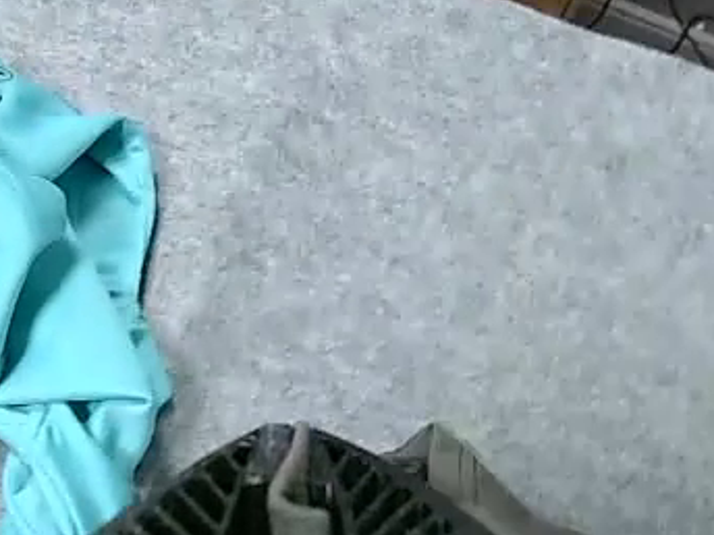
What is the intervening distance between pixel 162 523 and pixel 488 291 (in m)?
0.308

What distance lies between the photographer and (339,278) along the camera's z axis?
399mm

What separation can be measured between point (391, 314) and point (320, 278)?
33 mm

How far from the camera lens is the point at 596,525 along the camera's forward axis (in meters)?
0.369

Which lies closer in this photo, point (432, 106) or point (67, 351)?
point (67, 351)

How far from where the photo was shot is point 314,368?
38.2 cm

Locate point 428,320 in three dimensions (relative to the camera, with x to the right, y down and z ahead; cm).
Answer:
(3.0, 2.2, 39.6)

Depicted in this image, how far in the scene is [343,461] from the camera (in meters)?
0.123

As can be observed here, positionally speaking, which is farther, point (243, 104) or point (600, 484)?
point (243, 104)

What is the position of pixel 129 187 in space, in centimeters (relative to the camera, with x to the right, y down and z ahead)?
(-9.7, -3.4, 40.3)

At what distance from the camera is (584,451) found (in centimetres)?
38.0

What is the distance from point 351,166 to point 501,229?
0.072 meters

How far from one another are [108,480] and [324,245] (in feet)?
0.432

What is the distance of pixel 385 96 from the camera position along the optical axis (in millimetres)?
439

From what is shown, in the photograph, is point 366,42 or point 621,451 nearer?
point 621,451

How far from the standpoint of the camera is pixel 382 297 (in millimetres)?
398

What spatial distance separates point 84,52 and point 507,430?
0.826 feet

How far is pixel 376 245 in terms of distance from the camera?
40.7cm

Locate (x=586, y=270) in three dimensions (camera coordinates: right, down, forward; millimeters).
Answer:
(100, 1, 414)

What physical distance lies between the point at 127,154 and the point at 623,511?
9.97 inches

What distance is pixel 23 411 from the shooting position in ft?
1.145
